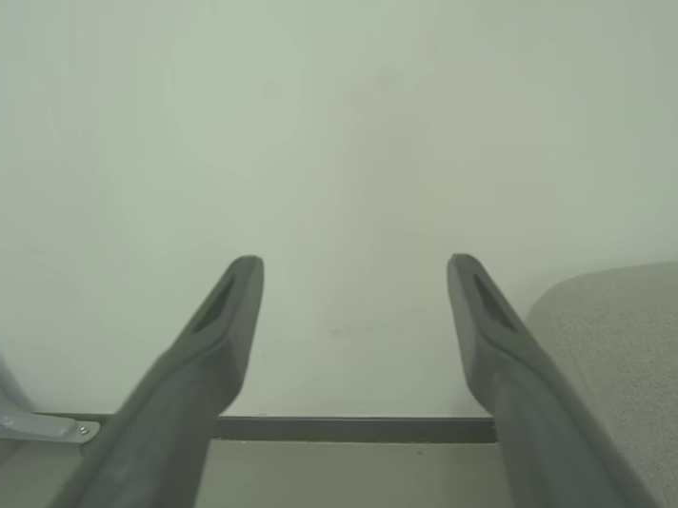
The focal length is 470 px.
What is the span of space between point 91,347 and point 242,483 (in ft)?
1.131

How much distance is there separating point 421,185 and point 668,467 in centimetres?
38.4

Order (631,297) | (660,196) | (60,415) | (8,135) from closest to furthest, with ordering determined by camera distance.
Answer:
1. (631,297)
2. (660,196)
3. (8,135)
4. (60,415)

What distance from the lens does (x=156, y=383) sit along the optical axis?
0.076m

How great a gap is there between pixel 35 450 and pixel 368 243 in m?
0.785

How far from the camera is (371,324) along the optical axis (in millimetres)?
679

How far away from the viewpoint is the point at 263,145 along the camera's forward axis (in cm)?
58.7

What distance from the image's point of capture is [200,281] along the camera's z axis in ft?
2.315

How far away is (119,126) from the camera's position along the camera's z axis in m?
0.616

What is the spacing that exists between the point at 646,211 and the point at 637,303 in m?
0.164

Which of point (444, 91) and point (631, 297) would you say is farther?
point (444, 91)

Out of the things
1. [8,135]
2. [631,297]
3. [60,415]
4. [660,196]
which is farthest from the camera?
[60,415]

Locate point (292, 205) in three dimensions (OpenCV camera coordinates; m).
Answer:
(-0.061, -0.065, 0.616)

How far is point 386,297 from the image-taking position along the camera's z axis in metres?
0.651

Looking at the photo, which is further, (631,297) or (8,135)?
(8,135)

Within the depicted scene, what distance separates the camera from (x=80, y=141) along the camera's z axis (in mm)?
639

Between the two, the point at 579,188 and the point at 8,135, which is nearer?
the point at 579,188

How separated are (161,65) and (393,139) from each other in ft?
0.955

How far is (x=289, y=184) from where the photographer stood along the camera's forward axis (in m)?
0.603

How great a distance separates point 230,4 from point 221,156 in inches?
6.97

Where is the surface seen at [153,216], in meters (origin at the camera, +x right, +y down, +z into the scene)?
(-0.260, -0.053, 0.670)

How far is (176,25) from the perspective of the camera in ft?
1.781

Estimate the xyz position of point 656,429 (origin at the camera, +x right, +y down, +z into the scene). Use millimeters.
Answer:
(214, 119, 294)
